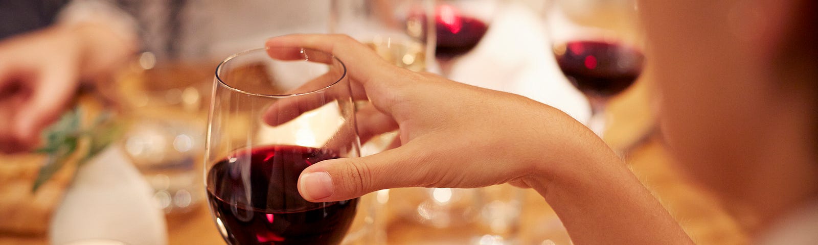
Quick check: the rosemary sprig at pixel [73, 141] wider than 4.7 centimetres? no
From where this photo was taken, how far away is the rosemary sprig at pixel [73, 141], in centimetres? The depth is 58.5 centimetres.
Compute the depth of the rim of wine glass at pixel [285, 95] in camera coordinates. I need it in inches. I'd say 16.9 inches.
